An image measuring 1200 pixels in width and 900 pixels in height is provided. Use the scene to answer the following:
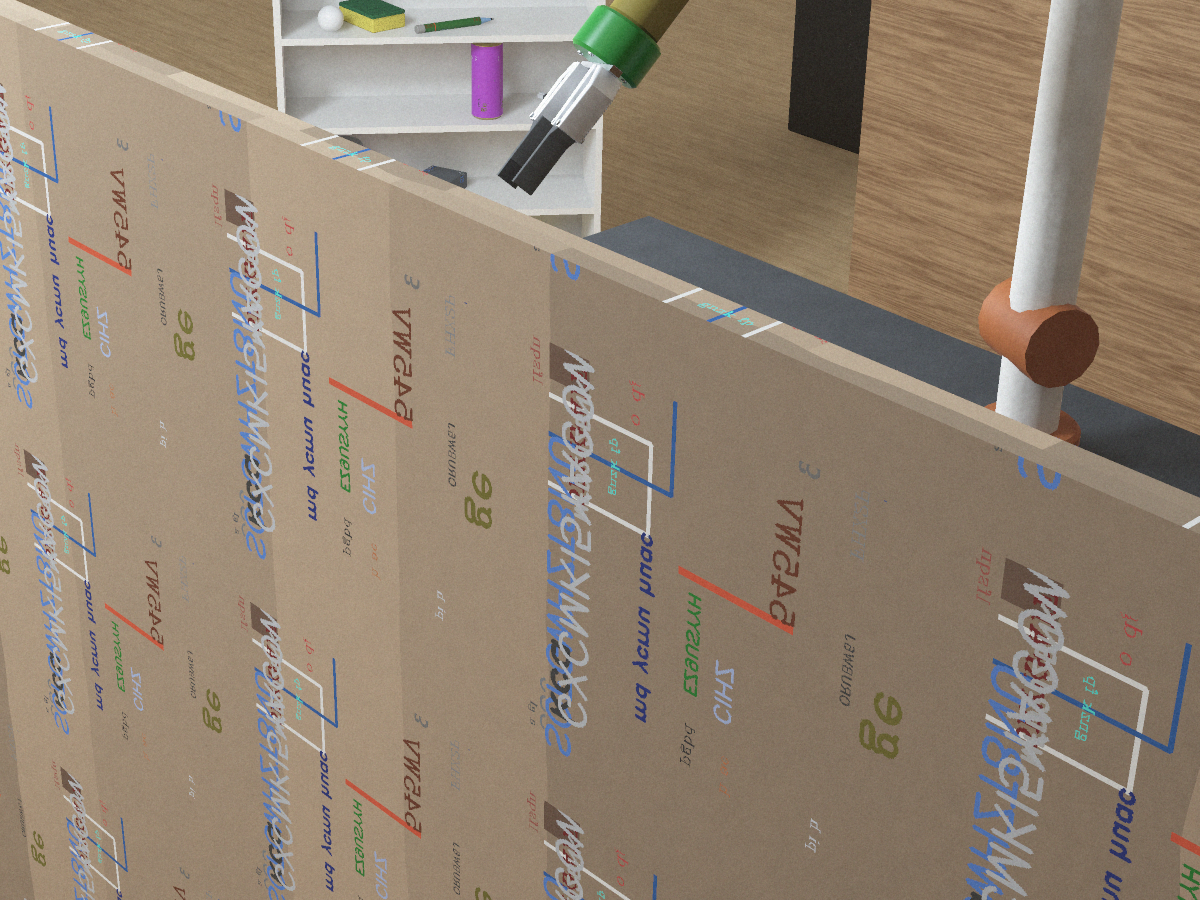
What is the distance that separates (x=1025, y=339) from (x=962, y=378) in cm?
24.7

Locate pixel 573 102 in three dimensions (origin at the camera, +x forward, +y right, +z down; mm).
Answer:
(1606, -20, -259)

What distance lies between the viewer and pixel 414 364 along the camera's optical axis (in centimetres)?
93.1

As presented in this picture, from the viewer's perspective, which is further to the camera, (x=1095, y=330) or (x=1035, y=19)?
(x=1035, y=19)

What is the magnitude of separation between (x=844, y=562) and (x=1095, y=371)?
9.468ft

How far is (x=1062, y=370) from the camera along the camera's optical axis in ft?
6.117

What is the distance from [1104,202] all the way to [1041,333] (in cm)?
168.6

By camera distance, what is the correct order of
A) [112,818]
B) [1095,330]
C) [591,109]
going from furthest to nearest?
[1095,330] > [591,109] > [112,818]

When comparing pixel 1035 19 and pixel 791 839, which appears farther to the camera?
pixel 1035 19

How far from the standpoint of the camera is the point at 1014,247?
141.83 inches

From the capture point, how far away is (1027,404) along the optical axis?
1890 mm

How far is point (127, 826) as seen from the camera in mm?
1305

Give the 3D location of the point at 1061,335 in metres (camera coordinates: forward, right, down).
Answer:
(1.847, 0.396, -0.098)

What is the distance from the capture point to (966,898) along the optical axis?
77.9 cm

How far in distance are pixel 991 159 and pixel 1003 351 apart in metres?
1.771

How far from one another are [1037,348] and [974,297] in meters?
1.883

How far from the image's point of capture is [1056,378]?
73.47 inches

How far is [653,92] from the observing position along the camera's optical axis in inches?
208.91

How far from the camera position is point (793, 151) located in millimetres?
4947

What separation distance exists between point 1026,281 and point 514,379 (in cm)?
104.9

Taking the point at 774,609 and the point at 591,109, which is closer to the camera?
the point at 774,609

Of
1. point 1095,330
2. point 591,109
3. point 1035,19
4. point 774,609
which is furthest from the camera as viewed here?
point 1035,19

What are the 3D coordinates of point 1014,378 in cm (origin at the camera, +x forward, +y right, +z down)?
(188.6, 36.3, -6.3)
